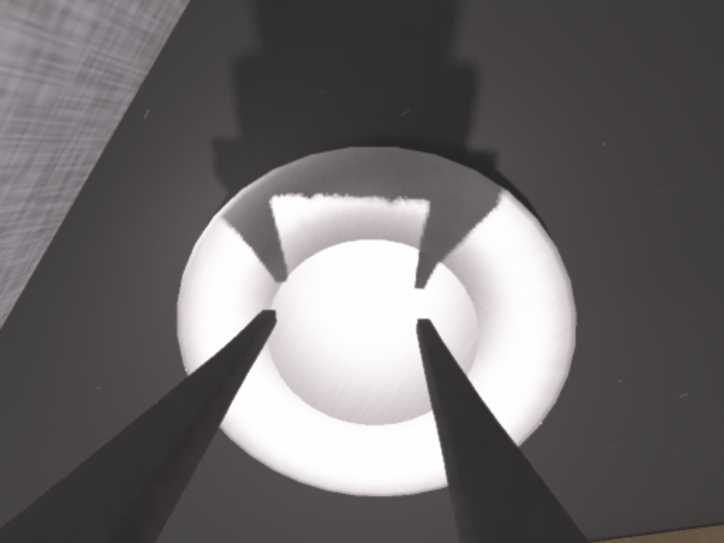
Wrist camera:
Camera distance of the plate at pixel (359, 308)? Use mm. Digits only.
189
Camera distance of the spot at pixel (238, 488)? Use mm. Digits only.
246
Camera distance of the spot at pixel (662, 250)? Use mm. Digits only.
174
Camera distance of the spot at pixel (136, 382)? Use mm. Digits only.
218
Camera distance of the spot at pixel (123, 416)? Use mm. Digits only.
228
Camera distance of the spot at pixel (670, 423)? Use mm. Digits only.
209
